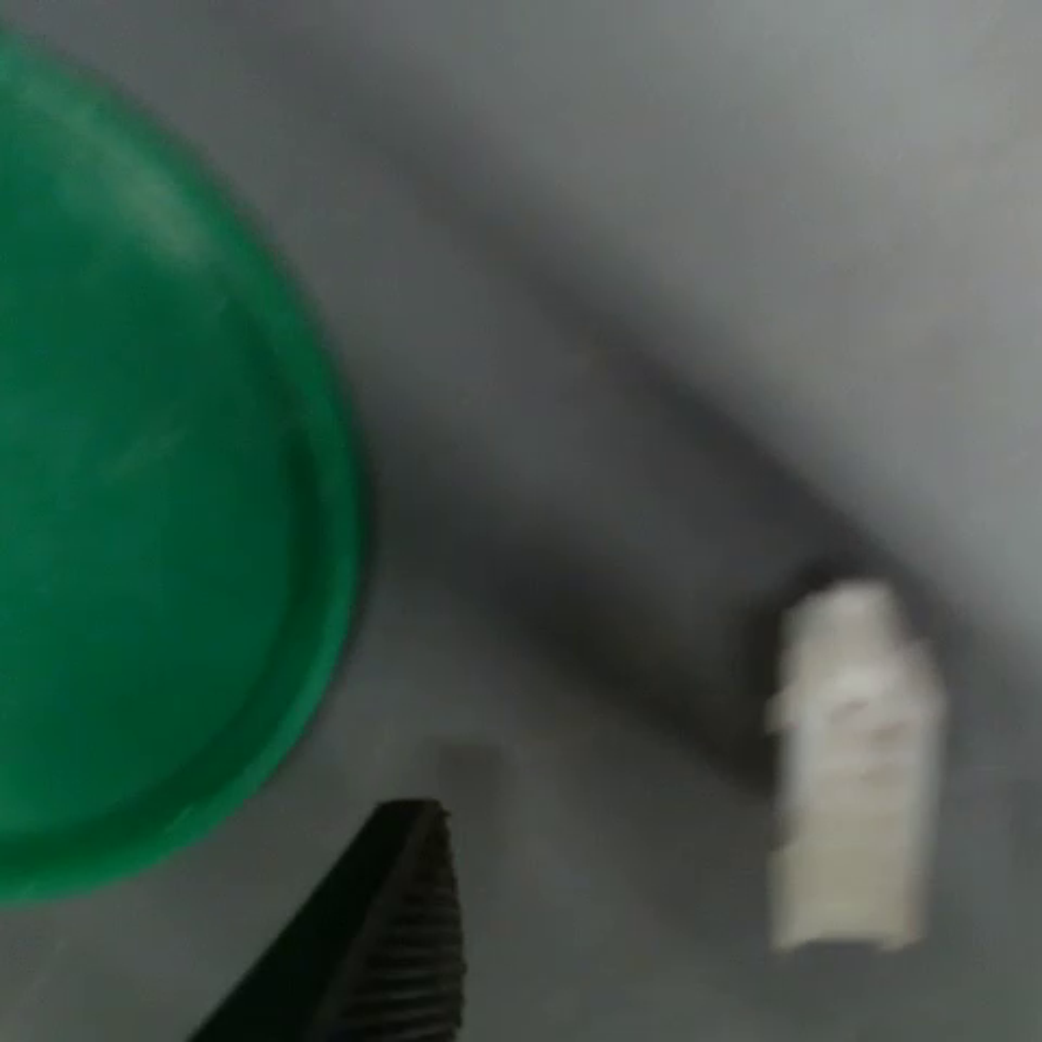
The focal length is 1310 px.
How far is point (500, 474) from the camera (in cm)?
13.2
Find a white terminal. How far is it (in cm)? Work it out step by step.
Pixel: (854, 765)
Endpoints: (857, 580), (857, 943)
Size in the image = 943 - 580 = 363 px
Physical size ≈ 3.3 cm
Depth = focal length * physical size / size in the image = 1310 * 3.3 / 363 = 11.9 cm
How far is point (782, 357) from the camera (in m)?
0.127
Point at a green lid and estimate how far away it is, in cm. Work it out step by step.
Pixel: (135, 504)
Endpoints: (184, 148), (184, 845)
Size in the image = 845 - 148 = 697 px
Physical size ≈ 7.0 cm
Depth = focal length * physical size / size in the image = 1310 * 7.0 / 697 = 13.2 cm
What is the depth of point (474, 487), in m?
0.132
